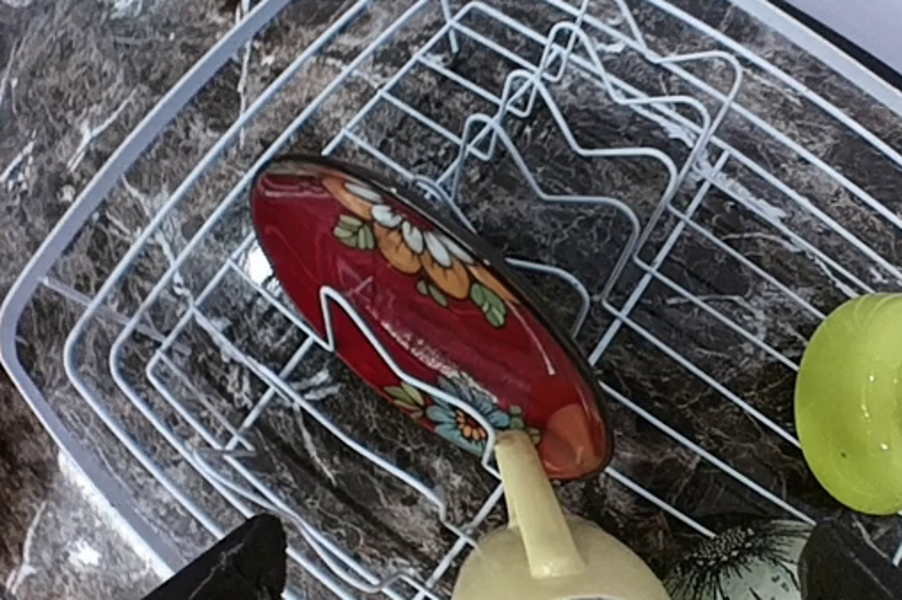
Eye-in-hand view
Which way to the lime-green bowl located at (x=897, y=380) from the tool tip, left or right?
Right.

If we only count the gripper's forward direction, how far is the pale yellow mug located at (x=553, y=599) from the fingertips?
Looks like 2.7 cm.

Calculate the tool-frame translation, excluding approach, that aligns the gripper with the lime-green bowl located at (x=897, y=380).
Move 15.1 cm to the right and 5.9 cm down.

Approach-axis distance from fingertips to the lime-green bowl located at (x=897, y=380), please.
12.0 cm in the pointing direction.

